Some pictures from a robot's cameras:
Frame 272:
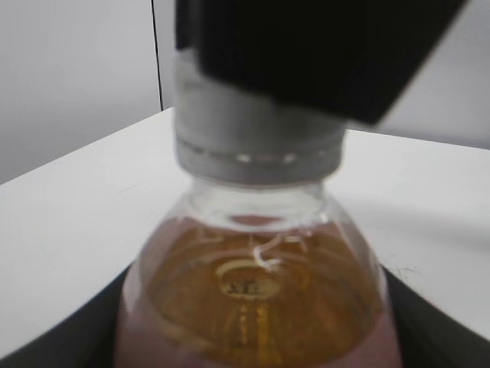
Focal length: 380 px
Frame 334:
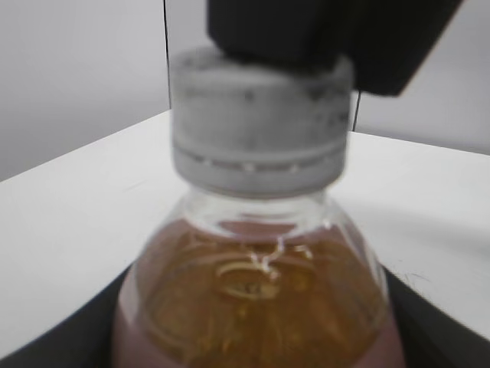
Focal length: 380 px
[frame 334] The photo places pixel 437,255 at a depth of 35.1 cm.
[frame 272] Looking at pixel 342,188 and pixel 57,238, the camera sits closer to pixel 57,238.
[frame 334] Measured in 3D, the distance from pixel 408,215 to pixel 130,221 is 29.4 cm.
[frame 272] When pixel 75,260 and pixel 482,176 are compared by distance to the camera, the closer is pixel 75,260.
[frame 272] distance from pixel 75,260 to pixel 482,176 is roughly 48.4 cm
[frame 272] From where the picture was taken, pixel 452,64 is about 55.4 cm away.
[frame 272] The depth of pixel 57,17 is 55.2 cm.
